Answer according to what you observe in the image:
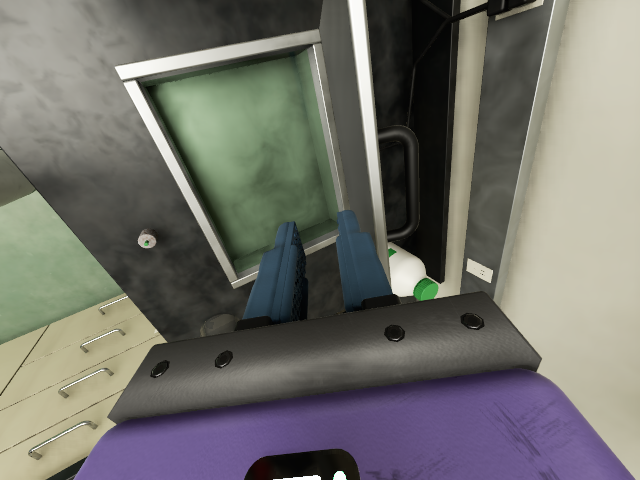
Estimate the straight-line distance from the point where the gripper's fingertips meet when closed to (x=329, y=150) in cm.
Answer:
21.3

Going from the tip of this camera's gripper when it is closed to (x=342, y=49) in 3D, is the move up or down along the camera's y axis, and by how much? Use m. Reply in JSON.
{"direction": "up", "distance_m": 0.103}

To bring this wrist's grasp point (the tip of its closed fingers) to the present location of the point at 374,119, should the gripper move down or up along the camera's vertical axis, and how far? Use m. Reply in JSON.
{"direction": "up", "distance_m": 0.058}

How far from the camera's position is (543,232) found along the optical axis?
0.426m

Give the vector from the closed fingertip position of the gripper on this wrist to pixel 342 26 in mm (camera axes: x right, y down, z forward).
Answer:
(11, -103, -32)

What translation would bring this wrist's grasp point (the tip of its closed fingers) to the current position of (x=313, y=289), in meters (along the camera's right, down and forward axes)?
(-0.017, 0.127, 0.463)

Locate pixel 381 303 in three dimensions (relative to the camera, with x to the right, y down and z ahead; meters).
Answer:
(0.019, 0.020, 0.077)

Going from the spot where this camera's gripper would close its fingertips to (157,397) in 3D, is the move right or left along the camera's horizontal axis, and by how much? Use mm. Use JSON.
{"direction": "left", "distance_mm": 38}

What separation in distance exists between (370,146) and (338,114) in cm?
13.0

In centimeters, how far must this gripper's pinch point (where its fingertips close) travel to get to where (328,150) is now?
21.6

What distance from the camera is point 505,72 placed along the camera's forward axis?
1.163ft

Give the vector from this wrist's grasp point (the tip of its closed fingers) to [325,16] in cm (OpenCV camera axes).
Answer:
(0.4, -16.3, 2.8)

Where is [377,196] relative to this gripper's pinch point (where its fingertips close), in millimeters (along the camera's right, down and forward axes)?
(34, -23, -9)

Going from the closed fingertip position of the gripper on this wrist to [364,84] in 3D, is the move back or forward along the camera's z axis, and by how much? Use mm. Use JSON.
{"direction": "back", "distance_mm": 38}

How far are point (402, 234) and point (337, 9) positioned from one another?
0.148m

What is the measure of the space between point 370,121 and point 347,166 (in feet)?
0.440

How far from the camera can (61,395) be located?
71.3 centimetres

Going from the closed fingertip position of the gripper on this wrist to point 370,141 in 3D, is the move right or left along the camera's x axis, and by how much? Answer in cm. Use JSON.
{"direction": "right", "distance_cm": 2.6}

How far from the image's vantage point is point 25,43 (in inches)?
11.05

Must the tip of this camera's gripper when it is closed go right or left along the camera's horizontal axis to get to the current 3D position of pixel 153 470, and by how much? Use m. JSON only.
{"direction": "left", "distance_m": 0.031}
